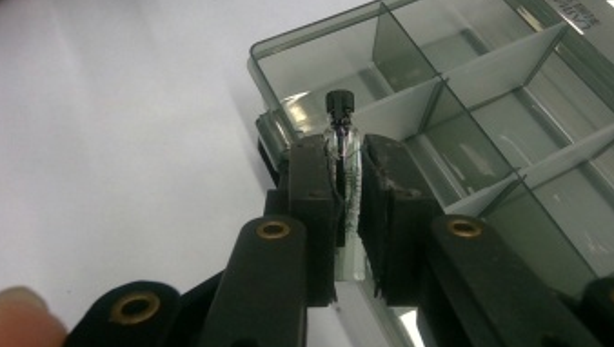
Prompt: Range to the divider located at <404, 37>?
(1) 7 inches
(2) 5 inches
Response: 1

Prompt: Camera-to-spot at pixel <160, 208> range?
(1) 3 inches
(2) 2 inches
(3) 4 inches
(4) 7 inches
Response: 4

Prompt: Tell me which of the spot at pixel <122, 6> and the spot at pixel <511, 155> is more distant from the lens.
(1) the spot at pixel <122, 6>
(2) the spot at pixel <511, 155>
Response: 1

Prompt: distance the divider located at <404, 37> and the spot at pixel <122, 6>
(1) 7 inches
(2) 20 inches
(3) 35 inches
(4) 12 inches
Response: 1

